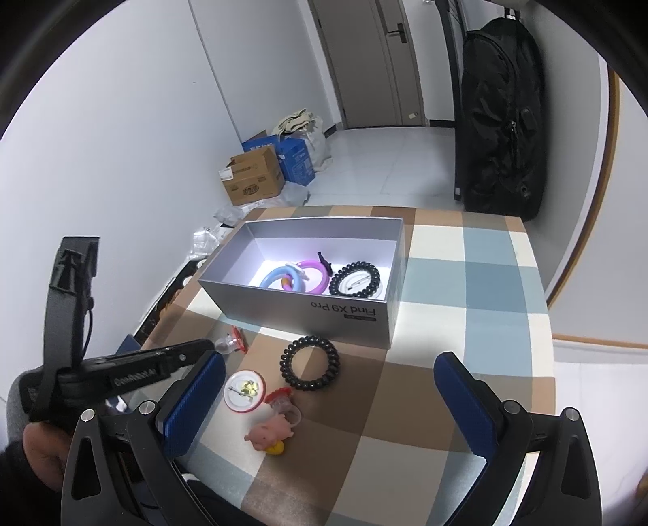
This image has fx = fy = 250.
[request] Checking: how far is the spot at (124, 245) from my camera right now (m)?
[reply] 0.737 meters
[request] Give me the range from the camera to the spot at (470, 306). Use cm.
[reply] 20.2 centimeters
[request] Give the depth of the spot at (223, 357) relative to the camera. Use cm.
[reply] 22.6 centimeters
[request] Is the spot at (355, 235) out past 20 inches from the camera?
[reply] no
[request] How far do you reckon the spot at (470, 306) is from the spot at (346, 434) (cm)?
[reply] 15.2 centimeters
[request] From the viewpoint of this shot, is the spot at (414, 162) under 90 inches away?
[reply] yes
